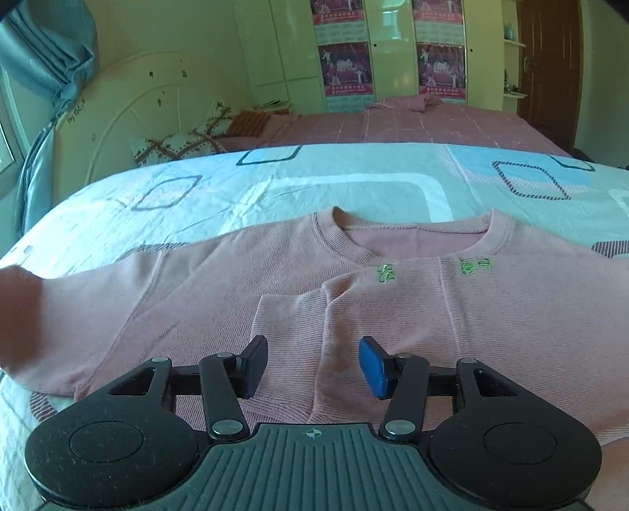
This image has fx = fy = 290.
distance from the spot at pixel (205, 493) to the spot at pixel (420, 459), in cm? Use a full sentence.
Answer: distance from the spot at pixel (205, 493) to the spot at pixel (420, 459) is roughly 4.1 cm
Okay, the spot at pixel (205, 493) versus the spot at pixel (172, 297): which one's closer to the camera? Use a full sentence.
Answer: Between the spot at pixel (205, 493) and the spot at pixel (172, 297), the one that comes first in depth is the spot at pixel (205, 493).
Which one is farther, camera-wise: the spot at pixel (394, 79) or the spot at pixel (200, 153)? Use a full sentence.
Answer: Between the spot at pixel (394, 79) and the spot at pixel (200, 153), the more distant from the lens is the spot at pixel (394, 79).
Report the point-to-point distance between the spot at pixel (216, 372) and the spot at pixel (172, 297). (in cm) Use a full sentence.
Answer: The spot at pixel (216, 372) and the spot at pixel (172, 297) are 18.7 cm apart.
Ranking the spot at pixel (155, 430) and the spot at pixel (216, 372) by distance from the camera, which comes out farther? Use a full sentence.
Answer: As for the spot at pixel (155, 430) and the spot at pixel (216, 372), the farther away is the spot at pixel (216, 372).
